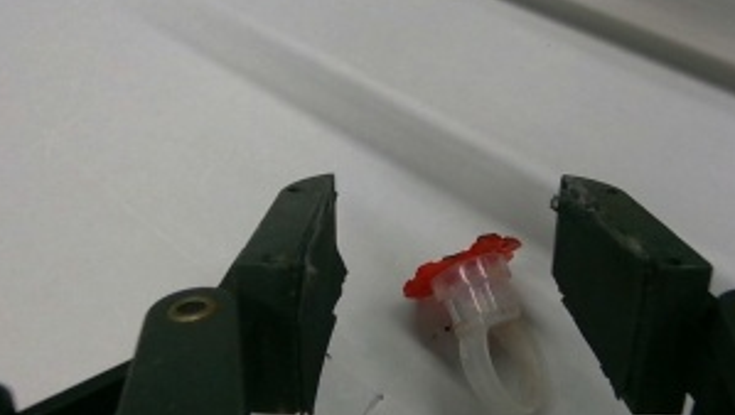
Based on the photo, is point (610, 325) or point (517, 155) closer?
point (610, 325)

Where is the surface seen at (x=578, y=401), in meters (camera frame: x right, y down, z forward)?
(0.042, 0.039, 0.106)

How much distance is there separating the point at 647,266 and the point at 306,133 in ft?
0.335

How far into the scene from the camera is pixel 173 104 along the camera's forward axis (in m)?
0.159

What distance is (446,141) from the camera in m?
0.141

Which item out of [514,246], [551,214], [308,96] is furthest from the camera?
[308,96]

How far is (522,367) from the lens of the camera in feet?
0.361

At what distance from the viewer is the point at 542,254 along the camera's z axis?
0.400 feet

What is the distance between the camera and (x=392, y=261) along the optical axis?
126 millimetres

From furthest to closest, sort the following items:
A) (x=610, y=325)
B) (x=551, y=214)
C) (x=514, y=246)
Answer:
(x=551, y=214), (x=514, y=246), (x=610, y=325)

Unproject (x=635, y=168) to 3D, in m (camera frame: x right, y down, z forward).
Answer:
(0.067, -0.010, 0.129)

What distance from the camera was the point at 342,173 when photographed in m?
0.140

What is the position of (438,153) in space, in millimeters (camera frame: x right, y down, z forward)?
(19, -14, 139)

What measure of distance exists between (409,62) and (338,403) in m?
0.096

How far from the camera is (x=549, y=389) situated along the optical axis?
108mm

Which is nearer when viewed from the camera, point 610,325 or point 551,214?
point 610,325

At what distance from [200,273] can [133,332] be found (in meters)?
0.019

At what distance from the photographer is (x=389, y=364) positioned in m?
0.114

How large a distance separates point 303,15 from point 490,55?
6.2 cm

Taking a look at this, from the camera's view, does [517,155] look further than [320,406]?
Yes

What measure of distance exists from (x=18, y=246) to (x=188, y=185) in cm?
4.4

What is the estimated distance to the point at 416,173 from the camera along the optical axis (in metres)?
0.137
